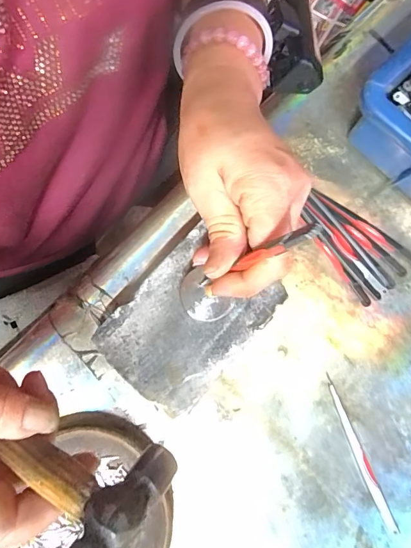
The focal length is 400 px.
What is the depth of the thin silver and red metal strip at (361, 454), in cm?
28.5
